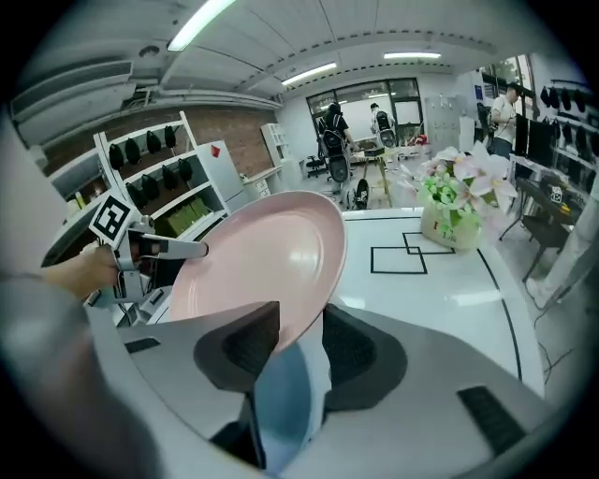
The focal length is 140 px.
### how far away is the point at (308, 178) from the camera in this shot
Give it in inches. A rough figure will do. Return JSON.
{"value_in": 173}

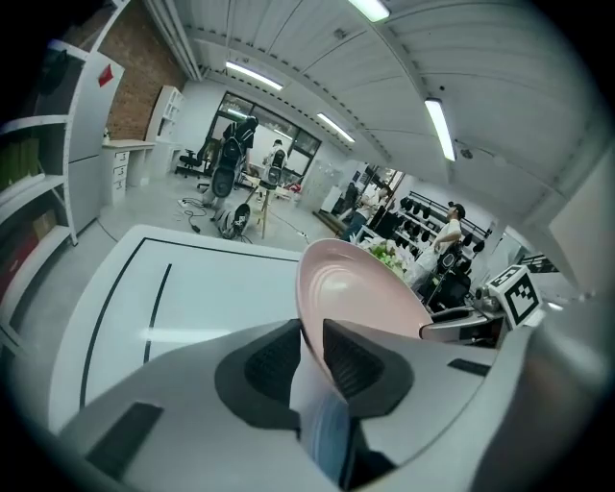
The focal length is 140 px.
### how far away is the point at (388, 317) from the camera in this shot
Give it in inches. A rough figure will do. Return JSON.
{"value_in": 6}

